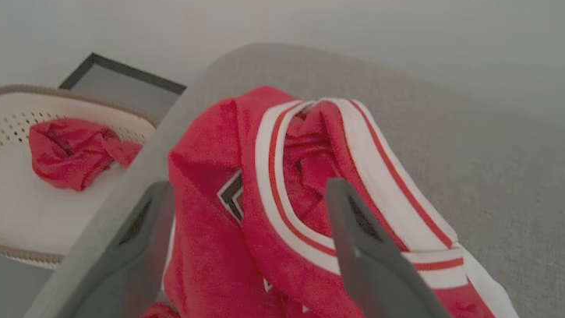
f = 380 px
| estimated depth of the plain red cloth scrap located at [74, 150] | 55.8 centimetres |
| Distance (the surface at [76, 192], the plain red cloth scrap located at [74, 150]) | 6.4 centimetres |
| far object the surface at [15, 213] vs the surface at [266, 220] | The surface at [15, 213] |
